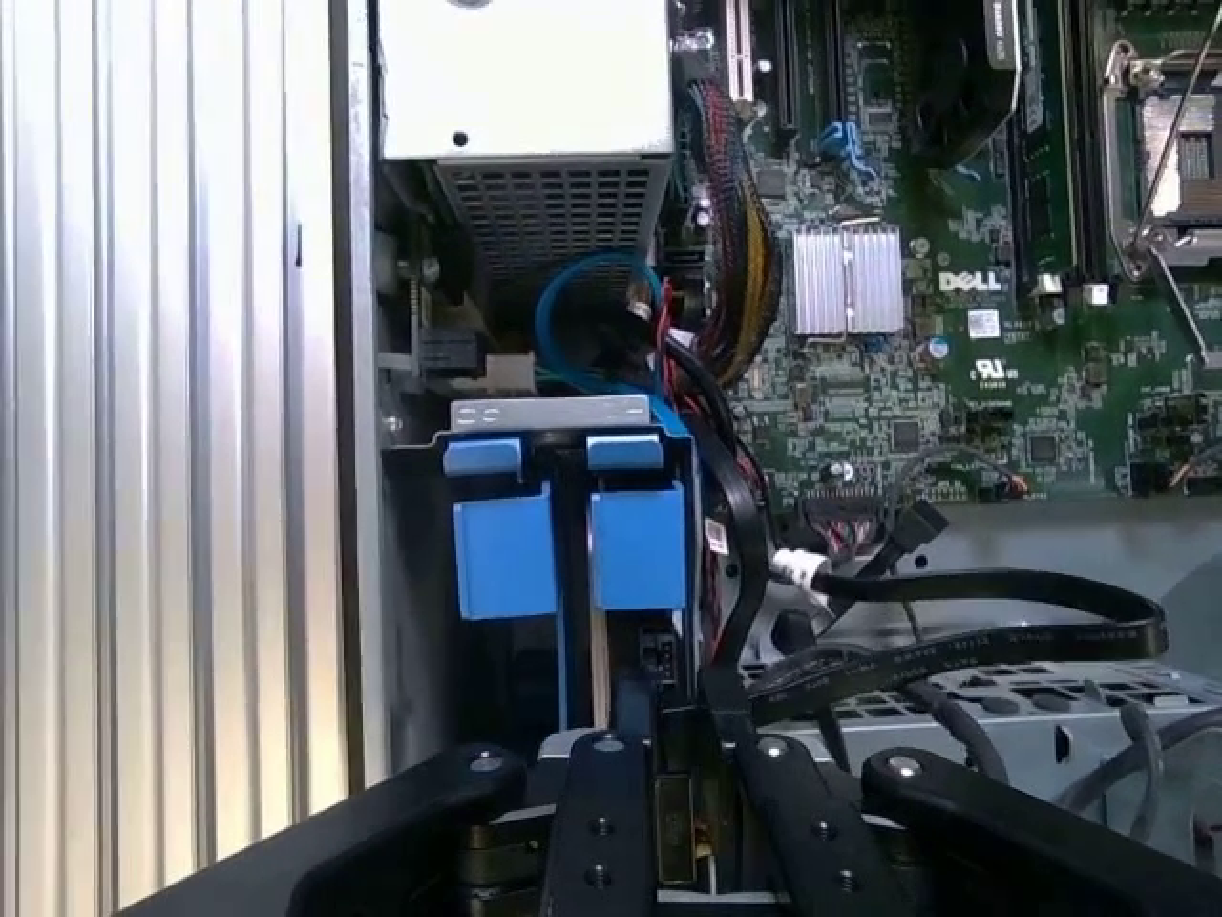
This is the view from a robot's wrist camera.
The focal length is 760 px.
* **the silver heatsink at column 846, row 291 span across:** 4.3 cm.
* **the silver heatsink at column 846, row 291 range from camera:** 30.0 cm.
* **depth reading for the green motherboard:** 31.1 cm.
